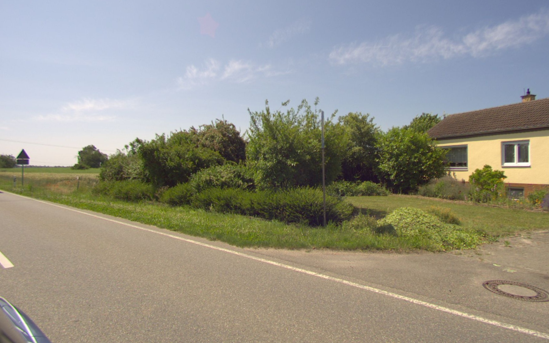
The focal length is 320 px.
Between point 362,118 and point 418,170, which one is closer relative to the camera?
point 418,170

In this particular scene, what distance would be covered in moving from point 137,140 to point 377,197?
12186 mm

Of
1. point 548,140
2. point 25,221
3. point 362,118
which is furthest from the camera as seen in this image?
point 362,118

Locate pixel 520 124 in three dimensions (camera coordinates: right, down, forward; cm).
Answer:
(1323, -245, 1715)

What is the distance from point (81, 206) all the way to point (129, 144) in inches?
120

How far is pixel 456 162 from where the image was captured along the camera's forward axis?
2114 centimetres

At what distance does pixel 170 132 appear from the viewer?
1905 centimetres

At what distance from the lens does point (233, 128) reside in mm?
18798

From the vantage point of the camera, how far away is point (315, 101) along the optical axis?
10.6 meters

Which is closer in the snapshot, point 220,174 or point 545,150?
point 220,174

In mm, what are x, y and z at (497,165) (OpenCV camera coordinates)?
(12654, -335, 18206)

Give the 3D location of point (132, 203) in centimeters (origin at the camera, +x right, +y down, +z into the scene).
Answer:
(-621, 135, 1439)

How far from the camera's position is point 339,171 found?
10.9m

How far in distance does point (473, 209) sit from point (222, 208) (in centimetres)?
907

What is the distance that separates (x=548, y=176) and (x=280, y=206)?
15.4 m

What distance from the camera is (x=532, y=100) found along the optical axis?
19736 millimetres

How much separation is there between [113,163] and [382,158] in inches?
652

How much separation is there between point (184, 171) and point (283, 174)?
260 inches

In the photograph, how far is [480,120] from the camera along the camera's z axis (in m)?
20.8

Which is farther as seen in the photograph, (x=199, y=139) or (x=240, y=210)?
(x=199, y=139)

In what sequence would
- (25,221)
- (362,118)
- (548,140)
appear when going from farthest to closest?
(362,118)
(548,140)
(25,221)

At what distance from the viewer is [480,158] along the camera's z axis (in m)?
19.1

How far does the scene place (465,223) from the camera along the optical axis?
7734 millimetres
